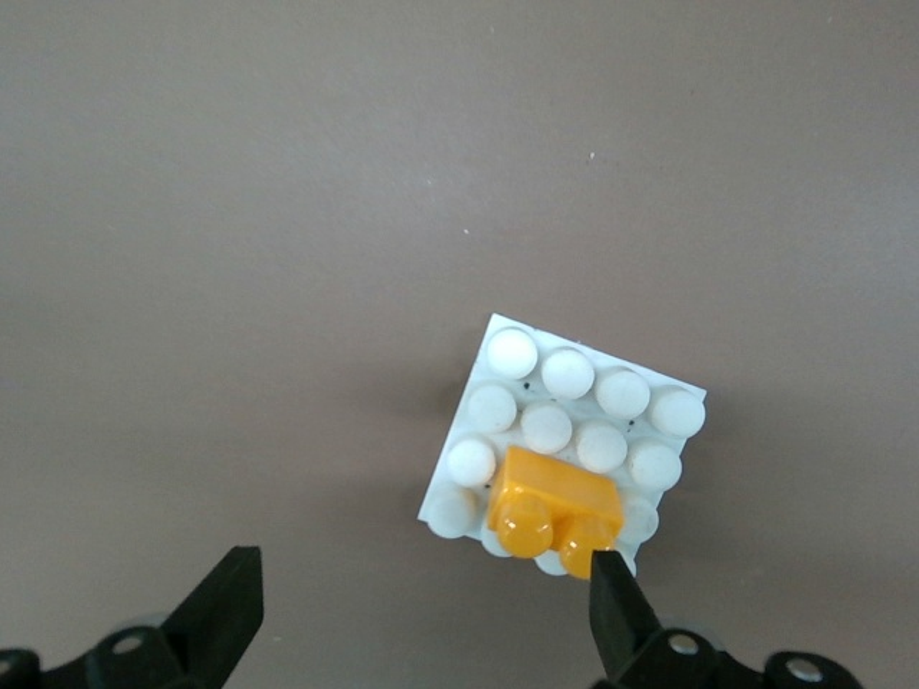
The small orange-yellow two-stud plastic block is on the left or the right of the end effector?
That's right.
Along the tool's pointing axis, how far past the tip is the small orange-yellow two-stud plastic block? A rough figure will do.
Around 4 inches forward.
